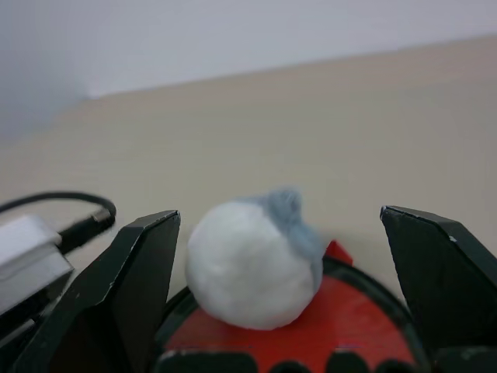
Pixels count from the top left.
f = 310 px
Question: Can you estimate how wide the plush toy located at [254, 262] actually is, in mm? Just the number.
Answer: 74

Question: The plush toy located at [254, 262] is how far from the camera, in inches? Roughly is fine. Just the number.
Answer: 6

